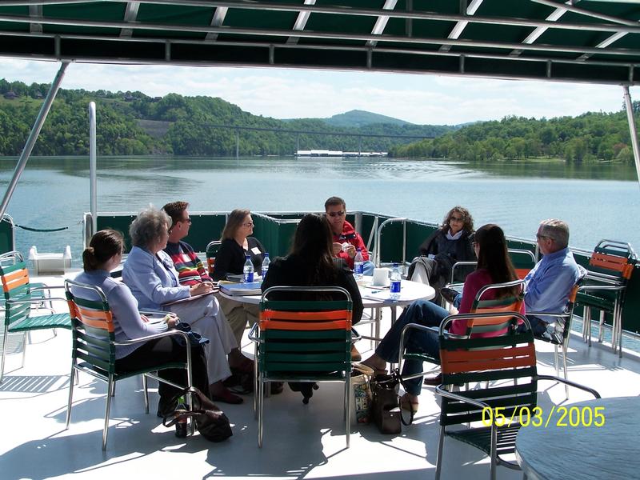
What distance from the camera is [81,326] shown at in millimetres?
4059

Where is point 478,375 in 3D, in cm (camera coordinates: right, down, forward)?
(65, 56, 304)

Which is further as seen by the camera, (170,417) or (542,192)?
(542,192)

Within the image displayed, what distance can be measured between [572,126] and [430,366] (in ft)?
105

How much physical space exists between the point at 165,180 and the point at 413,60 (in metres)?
48.4

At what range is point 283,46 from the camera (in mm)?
5195

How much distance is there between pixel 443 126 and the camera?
49.1 metres

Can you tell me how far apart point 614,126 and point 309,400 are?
30.4m

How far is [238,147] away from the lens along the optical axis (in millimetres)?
37969

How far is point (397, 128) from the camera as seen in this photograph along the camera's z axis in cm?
4528

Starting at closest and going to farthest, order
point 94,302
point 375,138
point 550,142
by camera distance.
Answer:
point 94,302 < point 550,142 < point 375,138

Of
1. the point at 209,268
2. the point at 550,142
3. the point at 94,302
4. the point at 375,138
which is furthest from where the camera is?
the point at 375,138

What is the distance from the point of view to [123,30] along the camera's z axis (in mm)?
4891

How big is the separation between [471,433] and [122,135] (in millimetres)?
35761

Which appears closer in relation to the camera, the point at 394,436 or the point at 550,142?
the point at 394,436

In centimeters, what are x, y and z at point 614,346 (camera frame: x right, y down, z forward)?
(236, 85, 591)

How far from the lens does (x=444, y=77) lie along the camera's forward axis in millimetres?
5648

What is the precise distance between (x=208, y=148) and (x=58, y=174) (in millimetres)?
12027

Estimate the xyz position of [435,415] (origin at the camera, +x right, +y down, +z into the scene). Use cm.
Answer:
(69, 104, 438)

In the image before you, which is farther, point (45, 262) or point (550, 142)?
point (550, 142)

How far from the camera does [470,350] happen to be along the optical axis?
3068 mm

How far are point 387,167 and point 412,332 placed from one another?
51.9 meters

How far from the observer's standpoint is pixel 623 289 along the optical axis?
5773mm
